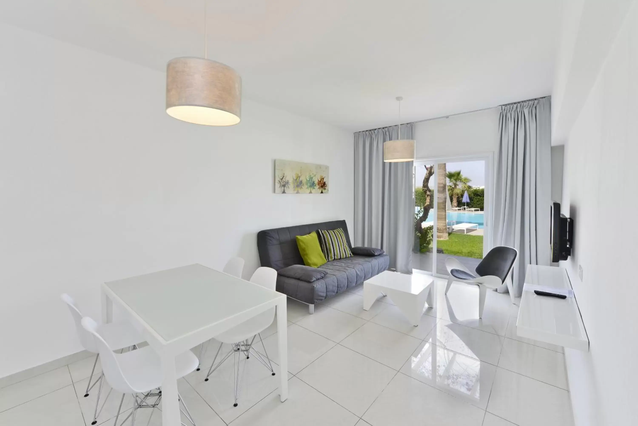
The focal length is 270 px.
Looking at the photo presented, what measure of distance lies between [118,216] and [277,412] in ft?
7.27

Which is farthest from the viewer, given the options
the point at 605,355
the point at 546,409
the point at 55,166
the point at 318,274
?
the point at 318,274

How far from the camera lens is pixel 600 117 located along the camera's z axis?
1337 millimetres

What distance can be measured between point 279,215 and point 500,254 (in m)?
3.03

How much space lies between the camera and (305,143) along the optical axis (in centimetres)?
443

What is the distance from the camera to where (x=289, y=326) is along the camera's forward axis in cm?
301

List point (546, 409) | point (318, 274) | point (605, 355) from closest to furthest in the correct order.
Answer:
point (605, 355)
point (546, 409)
point (318, 274)

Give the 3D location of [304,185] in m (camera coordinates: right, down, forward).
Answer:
(-0.23, -0.45, 4.42)

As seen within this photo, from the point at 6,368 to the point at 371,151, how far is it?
5217 mm

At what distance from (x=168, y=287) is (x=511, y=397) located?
2.67m

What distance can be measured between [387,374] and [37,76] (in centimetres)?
370

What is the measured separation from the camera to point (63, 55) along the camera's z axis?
2244mm

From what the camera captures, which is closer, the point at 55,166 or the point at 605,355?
the point at 605,355

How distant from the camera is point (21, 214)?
82.6 inches

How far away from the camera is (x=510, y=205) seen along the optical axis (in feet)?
12.5

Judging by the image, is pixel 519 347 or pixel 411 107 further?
pixel 411 107

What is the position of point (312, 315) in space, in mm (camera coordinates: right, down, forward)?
(-84, 1256, 3283)

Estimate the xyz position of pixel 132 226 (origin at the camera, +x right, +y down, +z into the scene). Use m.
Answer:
(-1.83, 0.13, 2.64)

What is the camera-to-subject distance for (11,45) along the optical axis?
6.68ft

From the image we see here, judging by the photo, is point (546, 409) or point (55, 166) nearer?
point (546, 409)

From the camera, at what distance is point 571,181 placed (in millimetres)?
2572

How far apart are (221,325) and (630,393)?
1.70 m

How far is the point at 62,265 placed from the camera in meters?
2.29
